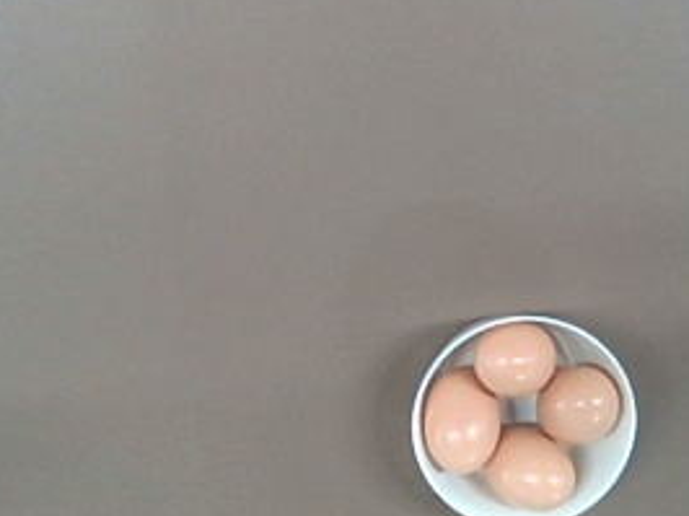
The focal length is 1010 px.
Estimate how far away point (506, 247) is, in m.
0.559
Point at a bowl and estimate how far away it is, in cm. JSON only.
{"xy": [599, 462], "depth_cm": 53.5}
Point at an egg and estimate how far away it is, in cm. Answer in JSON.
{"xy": [532, 470], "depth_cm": 52.1}
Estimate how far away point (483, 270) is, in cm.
56.0
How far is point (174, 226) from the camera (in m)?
0.555
